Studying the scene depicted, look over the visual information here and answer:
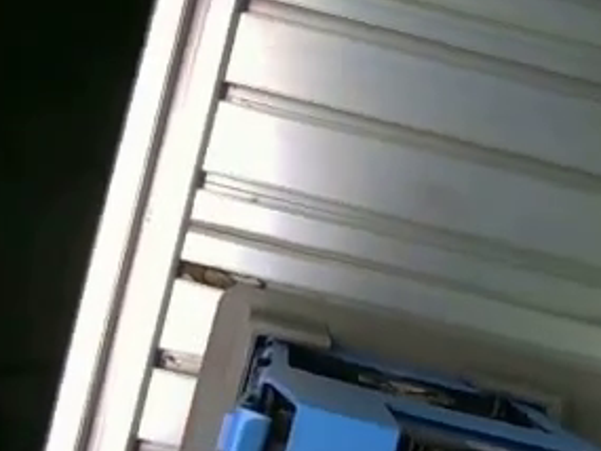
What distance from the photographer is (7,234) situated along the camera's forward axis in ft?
3.89

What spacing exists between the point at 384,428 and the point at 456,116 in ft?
0.64

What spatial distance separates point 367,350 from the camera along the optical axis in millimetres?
355

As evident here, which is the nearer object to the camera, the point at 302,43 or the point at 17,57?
the point at 302,43

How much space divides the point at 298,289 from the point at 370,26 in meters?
0.12

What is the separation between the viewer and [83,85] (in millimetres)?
1190

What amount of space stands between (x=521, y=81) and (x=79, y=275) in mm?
928

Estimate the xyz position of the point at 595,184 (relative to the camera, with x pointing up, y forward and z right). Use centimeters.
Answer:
(1.8, 36.6, 13.0)

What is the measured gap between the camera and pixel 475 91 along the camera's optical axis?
36.6 centimetres

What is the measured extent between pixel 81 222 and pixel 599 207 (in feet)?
3.06

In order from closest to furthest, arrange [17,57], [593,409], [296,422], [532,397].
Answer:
[296,422], [532,397], [593,409], [17,57]

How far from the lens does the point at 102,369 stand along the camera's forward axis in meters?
0.36

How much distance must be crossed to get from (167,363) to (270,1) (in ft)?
0.54

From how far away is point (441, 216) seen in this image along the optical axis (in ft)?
1.20

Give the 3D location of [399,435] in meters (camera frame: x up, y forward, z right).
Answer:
(-0.052, 0.205, 0.024)

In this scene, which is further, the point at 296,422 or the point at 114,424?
the point at 114,424

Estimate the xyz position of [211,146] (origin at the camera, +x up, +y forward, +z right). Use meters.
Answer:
(0.034, 0.363, -0.038)

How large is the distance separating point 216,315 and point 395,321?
0.08m

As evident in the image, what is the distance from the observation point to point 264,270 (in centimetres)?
36.3

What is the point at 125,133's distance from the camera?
36.3 centimetres

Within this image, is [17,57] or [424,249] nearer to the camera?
[424,249]

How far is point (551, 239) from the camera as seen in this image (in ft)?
1.20

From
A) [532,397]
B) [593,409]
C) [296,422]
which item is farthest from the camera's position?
[593,409]
